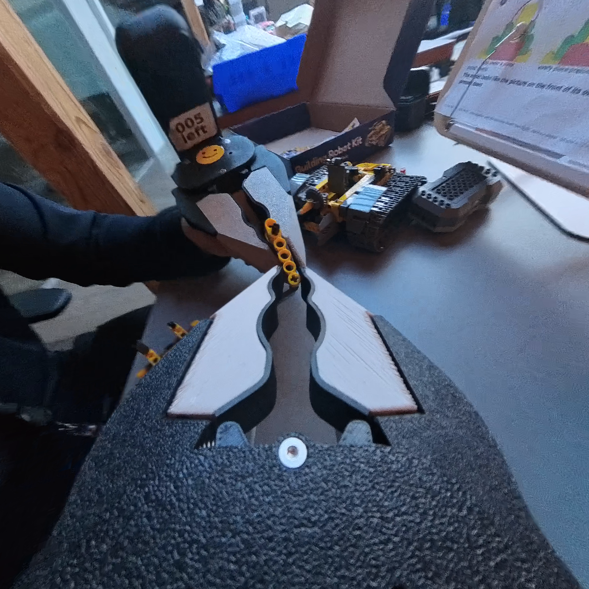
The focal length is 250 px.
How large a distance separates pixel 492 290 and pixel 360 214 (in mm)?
143

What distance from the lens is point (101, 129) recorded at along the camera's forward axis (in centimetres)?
363.9

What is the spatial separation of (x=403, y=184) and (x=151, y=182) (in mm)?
3735

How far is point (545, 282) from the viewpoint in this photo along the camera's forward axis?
0.222 meters

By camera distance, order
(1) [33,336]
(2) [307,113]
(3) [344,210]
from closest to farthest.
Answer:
(3) [344,210]
(1) [33,336]
(2) [307,113]

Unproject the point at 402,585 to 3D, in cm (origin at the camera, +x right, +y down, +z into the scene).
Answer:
(1.6, 4.3, 3.7)

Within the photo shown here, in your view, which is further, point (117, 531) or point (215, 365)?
point (215, 365)

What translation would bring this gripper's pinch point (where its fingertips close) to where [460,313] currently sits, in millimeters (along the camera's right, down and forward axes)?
(150, 31, 70)

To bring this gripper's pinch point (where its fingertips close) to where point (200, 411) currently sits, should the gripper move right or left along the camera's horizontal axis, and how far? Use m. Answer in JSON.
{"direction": "left", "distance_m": 0.024}

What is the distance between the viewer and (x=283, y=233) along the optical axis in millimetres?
164

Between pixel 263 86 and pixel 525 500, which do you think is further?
pixel 263 86

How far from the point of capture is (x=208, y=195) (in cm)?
19.4

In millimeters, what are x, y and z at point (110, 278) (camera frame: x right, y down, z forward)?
(-267, -23, 358)

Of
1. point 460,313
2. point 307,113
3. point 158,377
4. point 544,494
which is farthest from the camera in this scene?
point 307,113

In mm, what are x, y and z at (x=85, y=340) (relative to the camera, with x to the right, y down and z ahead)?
(-385, 85, 455)

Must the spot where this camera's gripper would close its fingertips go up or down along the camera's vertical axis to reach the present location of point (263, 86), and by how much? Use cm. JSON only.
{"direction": "up", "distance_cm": 55.0}

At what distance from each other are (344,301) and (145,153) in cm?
534.3

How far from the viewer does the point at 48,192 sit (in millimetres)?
2778

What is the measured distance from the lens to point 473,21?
2411mm

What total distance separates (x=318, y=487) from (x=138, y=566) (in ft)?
0.099

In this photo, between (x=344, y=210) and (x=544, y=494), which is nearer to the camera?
(x=544, y=494)

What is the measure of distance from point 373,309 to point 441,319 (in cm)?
6.0

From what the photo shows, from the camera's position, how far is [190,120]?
19.5 centimetres

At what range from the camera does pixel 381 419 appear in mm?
62

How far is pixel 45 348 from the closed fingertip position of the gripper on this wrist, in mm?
393

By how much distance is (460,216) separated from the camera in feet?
0.882

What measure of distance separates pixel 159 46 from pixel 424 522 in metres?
0.239
